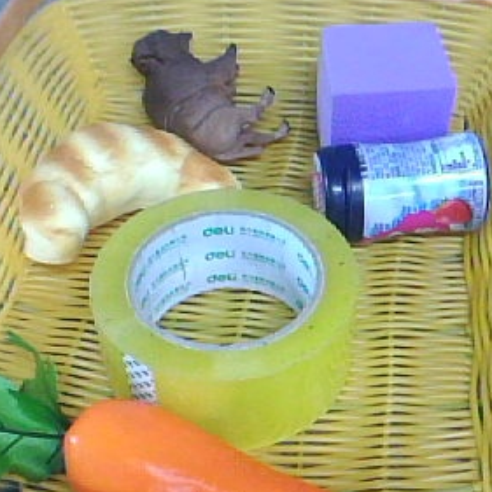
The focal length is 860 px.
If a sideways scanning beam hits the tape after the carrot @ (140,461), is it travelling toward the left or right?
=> right
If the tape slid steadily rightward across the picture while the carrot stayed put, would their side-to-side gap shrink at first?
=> no
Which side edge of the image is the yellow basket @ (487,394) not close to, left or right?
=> left
